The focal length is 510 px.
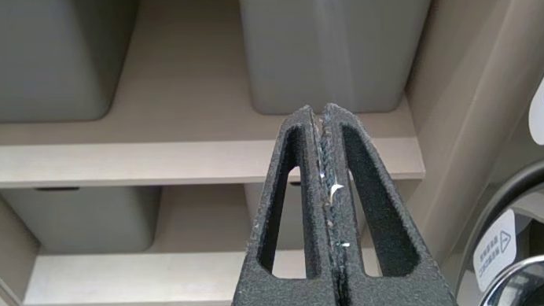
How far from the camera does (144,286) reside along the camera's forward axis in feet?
3.43

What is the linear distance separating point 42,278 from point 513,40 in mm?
973

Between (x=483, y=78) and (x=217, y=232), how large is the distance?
0.73m

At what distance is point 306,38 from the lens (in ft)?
2.17

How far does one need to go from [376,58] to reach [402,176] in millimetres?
170

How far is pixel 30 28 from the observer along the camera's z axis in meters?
0.63

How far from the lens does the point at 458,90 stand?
584 millimetres

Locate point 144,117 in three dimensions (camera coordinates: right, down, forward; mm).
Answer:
(-196, -55, 789)

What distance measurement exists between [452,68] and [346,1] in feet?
0.49

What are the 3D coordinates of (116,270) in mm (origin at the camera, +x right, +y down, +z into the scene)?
(-320, 241, 1068)

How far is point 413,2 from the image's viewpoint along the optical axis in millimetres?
620

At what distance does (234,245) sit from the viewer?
3.608 ft

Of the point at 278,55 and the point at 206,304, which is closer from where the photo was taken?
the point at 278,55

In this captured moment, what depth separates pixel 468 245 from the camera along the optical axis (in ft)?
1.90

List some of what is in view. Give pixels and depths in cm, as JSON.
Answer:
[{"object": "grey tubs", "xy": [338, 12], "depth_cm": 62.7}]

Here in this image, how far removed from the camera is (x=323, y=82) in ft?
2.39

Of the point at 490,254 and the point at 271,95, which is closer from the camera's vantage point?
the point at 490,254
